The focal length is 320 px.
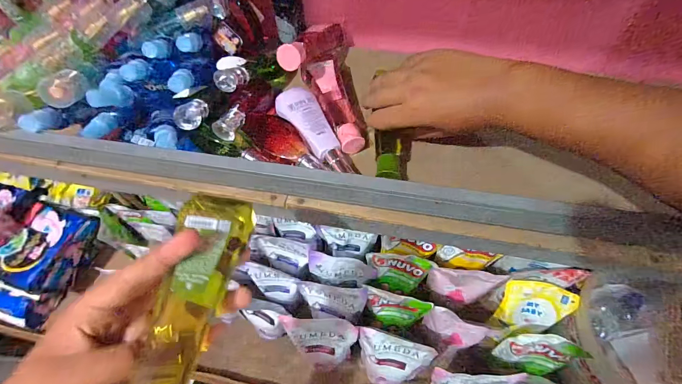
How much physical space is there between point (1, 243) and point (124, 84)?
593mm

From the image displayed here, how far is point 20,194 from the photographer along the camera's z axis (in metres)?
0.756

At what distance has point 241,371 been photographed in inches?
27.57

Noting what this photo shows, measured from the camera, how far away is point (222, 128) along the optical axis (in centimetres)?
38.1

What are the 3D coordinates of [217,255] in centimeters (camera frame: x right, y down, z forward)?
(-8.9, 4.6, 23.1)

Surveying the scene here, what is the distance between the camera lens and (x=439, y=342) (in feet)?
2.047

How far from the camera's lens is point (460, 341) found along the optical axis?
0.608 m

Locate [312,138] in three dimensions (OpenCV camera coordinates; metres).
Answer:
(-0.036, -0.068, 0.407)

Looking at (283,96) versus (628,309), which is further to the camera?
(628,309)

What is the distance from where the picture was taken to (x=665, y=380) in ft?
1.853

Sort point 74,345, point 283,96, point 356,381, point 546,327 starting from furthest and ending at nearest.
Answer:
point 356,381, point 546,327, point 283,96, point 74,345

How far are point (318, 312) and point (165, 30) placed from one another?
1.804ft

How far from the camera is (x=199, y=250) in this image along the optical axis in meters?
0.228

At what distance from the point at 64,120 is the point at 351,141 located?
342 millimetres

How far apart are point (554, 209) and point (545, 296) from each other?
39.5 centimetres

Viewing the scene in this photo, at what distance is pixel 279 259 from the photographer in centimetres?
68.8

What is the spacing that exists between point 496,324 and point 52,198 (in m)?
1.021

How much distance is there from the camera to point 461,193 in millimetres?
328

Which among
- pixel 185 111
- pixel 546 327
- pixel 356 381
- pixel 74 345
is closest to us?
pixel 74 345

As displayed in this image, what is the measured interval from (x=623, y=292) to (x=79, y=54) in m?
1.002

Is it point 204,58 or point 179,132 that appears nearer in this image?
point 179,132

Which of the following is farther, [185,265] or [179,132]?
[179,132]

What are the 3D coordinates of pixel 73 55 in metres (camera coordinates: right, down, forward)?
(-0.368, -0.188, 0.442)
